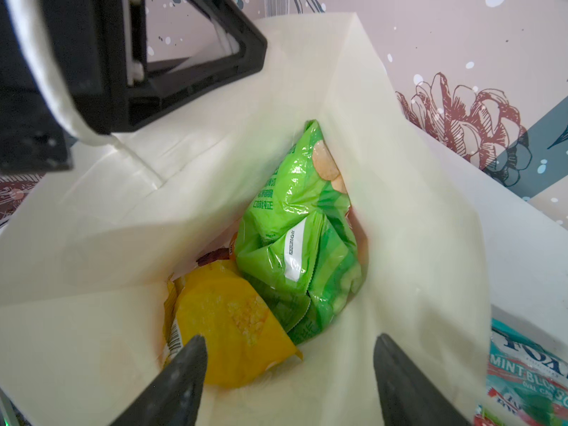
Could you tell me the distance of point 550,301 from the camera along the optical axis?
0.343 meters

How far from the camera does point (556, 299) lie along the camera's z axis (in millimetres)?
344

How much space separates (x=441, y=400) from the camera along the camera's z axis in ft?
0.204

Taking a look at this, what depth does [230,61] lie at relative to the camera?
0.115m

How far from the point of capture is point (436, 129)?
467 millimetres

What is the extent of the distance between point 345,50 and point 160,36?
0.459 m

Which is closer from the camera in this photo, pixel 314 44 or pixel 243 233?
pixel 314 44

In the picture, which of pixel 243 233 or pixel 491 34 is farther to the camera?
pixel 491 34

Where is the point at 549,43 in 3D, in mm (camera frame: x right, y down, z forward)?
(348, -208, 297)

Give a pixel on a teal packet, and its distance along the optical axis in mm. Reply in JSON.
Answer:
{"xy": [534, 372], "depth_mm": 266}

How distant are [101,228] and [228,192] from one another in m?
0.083

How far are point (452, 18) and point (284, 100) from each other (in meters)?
0.383

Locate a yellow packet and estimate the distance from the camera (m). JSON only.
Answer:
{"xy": [233, 328], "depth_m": 0.211}

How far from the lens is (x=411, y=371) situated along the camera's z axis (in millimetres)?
72

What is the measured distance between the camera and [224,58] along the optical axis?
0.379ft

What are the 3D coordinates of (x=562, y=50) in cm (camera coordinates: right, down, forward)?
(36.0, -19.6, 29.2)

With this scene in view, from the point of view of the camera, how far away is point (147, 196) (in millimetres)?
140

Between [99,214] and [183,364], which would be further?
[99,214]

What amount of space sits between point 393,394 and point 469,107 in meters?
0.493
